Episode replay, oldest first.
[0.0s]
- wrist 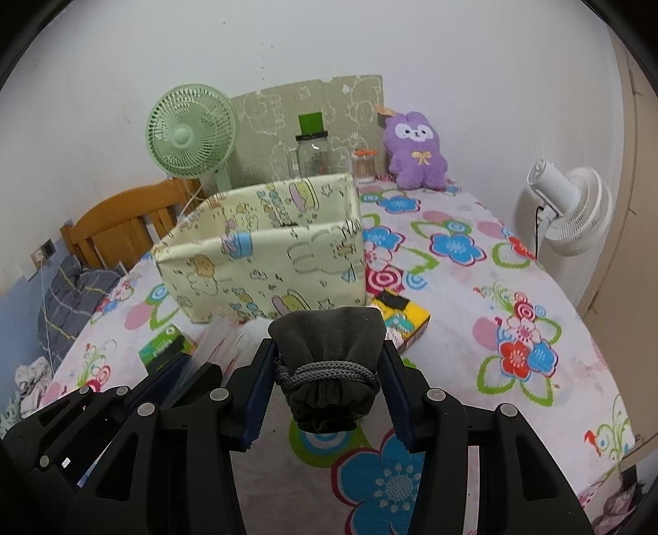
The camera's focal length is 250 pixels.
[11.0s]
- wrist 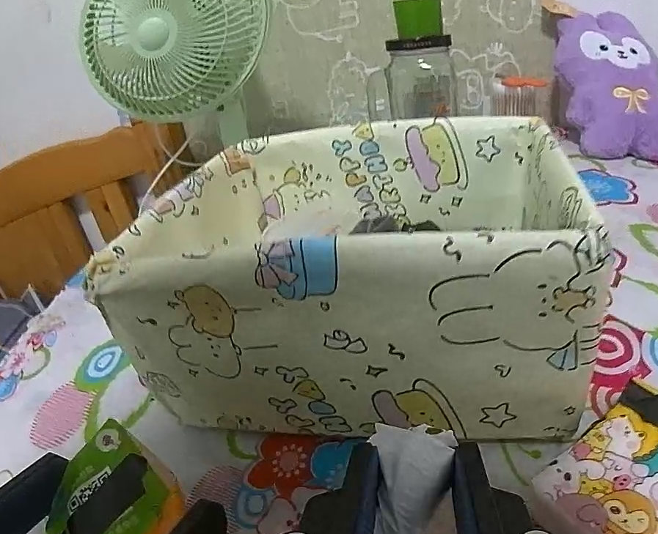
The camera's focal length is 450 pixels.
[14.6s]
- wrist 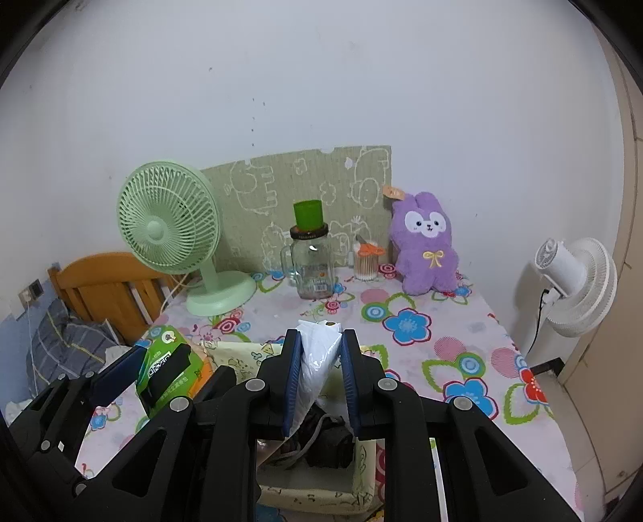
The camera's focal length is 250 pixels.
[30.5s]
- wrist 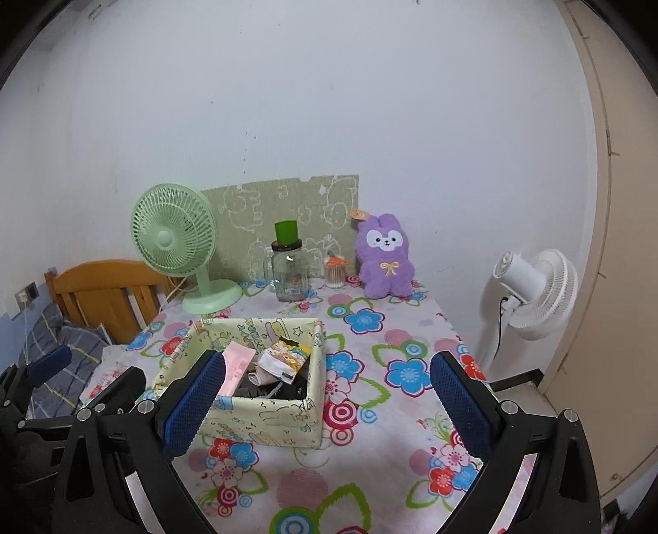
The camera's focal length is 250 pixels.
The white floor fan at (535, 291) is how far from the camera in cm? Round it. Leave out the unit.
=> 54
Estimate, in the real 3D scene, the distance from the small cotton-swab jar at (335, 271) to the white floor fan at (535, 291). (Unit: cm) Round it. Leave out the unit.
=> 58
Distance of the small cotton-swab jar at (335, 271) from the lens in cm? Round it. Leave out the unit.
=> 63
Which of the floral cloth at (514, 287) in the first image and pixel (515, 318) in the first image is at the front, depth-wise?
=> pixel (515, 318) in the first image
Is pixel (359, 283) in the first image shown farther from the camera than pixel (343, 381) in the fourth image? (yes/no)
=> no
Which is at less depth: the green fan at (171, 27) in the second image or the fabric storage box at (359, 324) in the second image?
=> fabric storage box
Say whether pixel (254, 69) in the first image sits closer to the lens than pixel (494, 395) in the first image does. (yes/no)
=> no
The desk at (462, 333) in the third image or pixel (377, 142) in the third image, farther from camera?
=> pixel (377, 142) in the third image
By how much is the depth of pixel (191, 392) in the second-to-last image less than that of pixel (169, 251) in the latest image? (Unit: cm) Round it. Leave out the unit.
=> 34
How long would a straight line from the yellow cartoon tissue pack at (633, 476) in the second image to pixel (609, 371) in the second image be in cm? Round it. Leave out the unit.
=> 8
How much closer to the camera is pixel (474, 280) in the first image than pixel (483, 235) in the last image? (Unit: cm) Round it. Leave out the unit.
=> 43
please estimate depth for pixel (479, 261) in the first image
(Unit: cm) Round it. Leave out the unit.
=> 28
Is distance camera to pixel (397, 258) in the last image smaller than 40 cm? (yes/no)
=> no
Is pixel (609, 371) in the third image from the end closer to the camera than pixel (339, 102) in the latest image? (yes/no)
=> yes
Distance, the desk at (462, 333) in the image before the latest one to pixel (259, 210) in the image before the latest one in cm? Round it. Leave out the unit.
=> 50
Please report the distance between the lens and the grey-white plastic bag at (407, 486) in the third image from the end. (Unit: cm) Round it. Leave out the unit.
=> 10
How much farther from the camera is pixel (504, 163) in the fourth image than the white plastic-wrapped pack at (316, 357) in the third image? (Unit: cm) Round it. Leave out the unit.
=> 48
